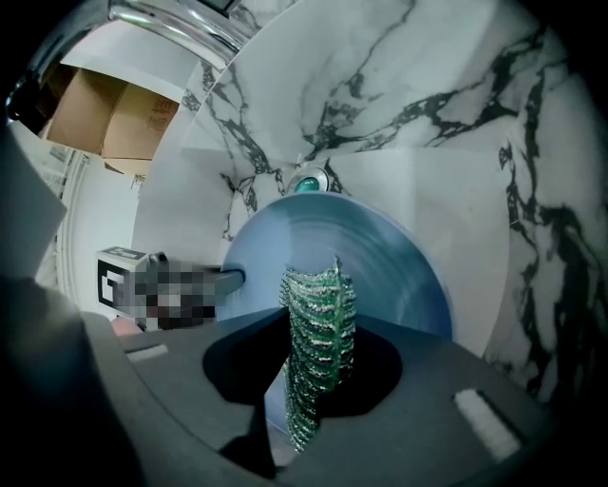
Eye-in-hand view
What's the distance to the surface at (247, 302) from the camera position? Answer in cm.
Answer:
Close to 17.7 centimetres.
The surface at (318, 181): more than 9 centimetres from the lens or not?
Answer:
yes
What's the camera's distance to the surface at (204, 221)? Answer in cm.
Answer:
24.4 centimetres from the camera.
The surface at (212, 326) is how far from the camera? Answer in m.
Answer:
Around 0.061 metres.
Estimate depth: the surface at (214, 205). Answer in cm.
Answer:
Its depth is about 25.5 centimetres.
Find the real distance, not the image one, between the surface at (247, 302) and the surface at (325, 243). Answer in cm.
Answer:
Looks like 13.7 centimetres.
